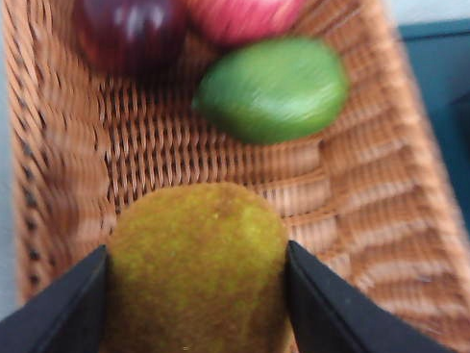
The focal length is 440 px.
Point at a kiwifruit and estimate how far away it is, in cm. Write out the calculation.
Pixel: (196, 281)
Edges: (109, 282), (284, 282)
Size in pixels = 284 − 109 = 175 px
Real size ≈ 4.4 cm
Depth = focal length × real size / size in pixels = 440 × 4.4 / 175 = 11.1 cm
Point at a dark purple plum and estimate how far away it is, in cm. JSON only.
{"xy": [129, 16], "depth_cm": 21.2}
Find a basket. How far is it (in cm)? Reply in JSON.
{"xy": [364, 199], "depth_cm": 23.5}
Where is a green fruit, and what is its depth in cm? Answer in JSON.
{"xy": [273, 90], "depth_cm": 21.7}
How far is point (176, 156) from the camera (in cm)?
25.1
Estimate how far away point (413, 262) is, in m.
0.213
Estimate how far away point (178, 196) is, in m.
0.117
